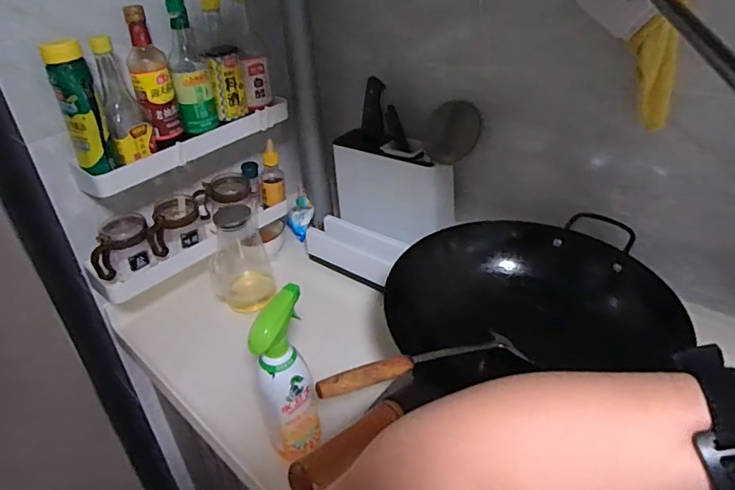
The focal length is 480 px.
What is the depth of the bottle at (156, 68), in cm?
79.2
